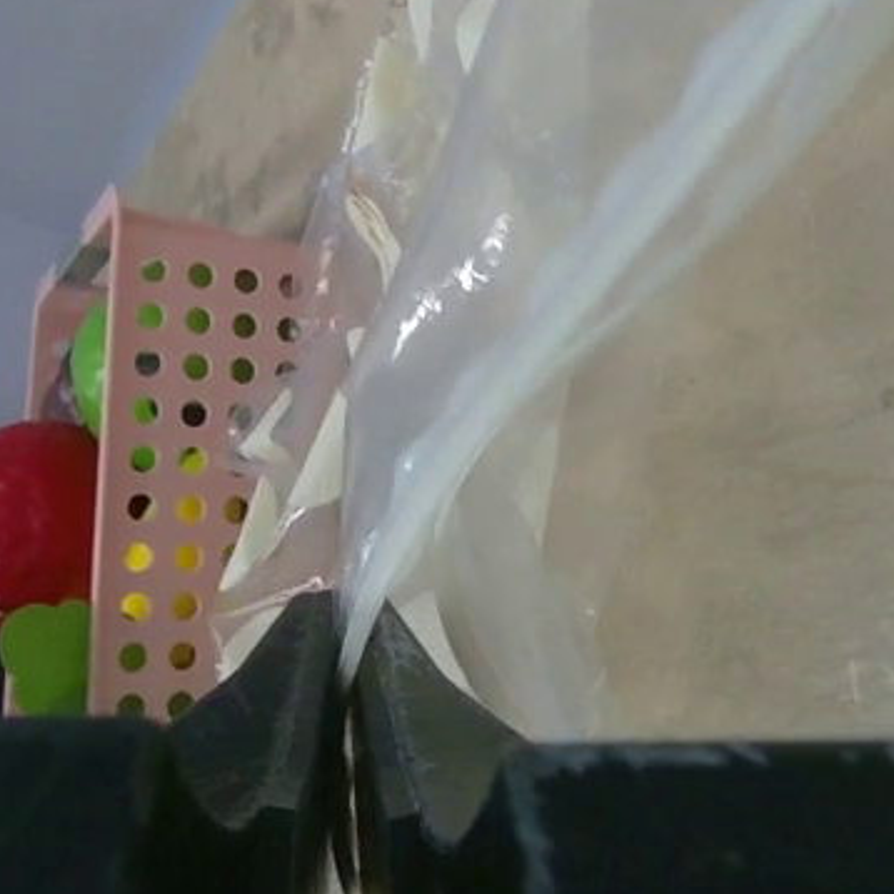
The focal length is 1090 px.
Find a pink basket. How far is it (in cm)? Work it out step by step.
Pixel: (198, 283)
Edge pixels: (92, 633), (189, 222)
Apparent size = √((189 - 92)² + (633 - 222)²) = 422 px
True size ≈ 12.9 cm
Distance = focal length · true size / apparent size = 1090 · 12.9 / 422 = 33.3 cm
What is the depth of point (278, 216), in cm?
46.1
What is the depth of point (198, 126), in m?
0.599
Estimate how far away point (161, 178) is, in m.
0.680
